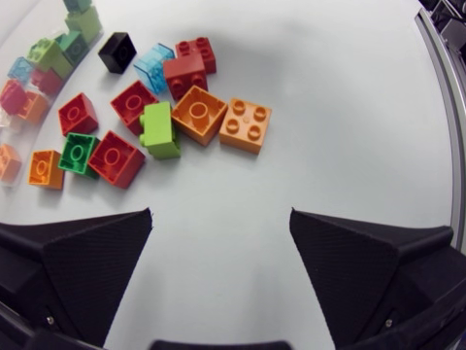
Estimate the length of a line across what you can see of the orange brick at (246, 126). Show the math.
Physical size ~ 3.0 cm
Edges: (224, 119), (265, 132)
Apparent size = sqrt((265 - 224)**2 + (132 - 119)**2) = 43 px
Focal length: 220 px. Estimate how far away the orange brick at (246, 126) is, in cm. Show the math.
Distance from the camera = focal length * physical size / apparent size = 220 * 3.0 / 43 = 15.3 cm
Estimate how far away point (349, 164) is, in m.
0.163
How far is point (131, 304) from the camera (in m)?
0.135
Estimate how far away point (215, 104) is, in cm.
16.2
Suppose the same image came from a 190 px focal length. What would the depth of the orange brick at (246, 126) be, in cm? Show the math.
Distance from the camera = focal length * physical size / apparent size = 190 * 3.0 / 43 = 13.3 cm
